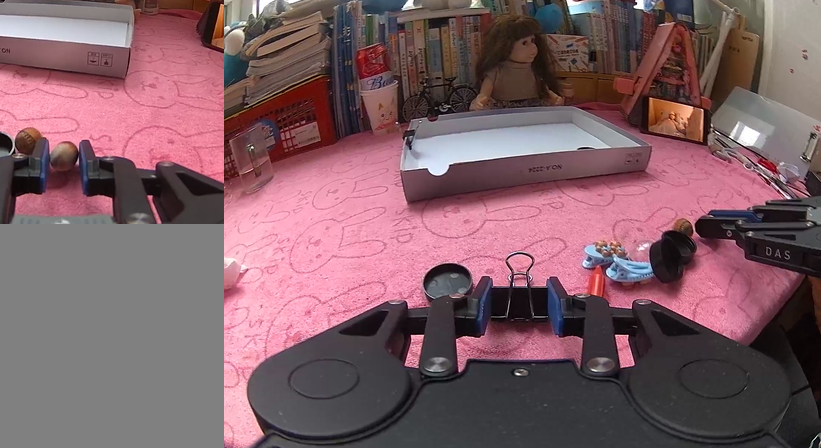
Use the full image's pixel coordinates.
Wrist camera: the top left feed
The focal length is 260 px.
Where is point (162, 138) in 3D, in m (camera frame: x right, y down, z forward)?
(0.041, 0.022, 0.210)

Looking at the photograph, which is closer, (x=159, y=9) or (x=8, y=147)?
(x=8, y=147)

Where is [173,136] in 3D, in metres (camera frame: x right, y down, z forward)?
(0.051, 0.021, 0.213)

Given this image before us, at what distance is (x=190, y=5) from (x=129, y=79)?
399 millimetres

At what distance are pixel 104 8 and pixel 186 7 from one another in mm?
239

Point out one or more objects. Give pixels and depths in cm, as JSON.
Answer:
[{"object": "small round brown nut", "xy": [63, 155], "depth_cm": 14.9}]

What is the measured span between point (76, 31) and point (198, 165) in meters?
0.300

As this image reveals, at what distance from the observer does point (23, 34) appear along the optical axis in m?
0.379

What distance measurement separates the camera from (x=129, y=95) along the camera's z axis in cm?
26.1

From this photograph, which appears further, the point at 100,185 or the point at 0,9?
the point at 0,9

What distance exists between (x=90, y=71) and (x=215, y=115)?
13.9cm

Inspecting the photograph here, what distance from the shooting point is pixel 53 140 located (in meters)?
0.196

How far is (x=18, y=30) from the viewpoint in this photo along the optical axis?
1.278 feet

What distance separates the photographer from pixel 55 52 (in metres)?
0.273

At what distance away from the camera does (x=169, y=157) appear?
0.193m

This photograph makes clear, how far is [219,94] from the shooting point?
0.277m

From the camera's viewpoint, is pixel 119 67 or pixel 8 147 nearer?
pixel 8 147

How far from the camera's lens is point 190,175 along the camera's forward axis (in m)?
0.086
